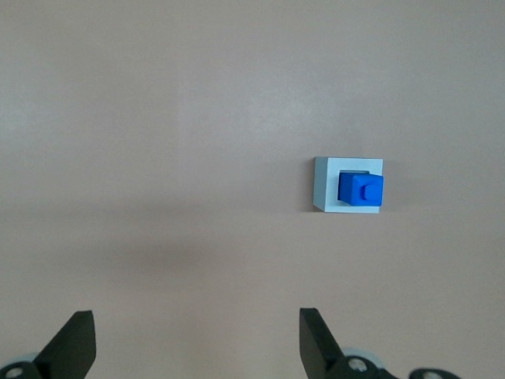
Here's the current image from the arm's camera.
how far do I still have to push forward to be even with the small bright blue plastic block at 360,188
Use centimetres. Looks like 35.9 cm.
If I wanted my jaws lined up with the small bright blue plastic block at 360,188, how far would I slide sideways? Use centimetres. 21.2 cm to the right to line up with the small bright blue plastic block at 360,188.
Is the small bright blue plastic block at 360,188 higher or lower than the gripper's aim point in the wrist camera, and by what distance? Use centimetres. 0.8 cm up relative to the gripper axis.
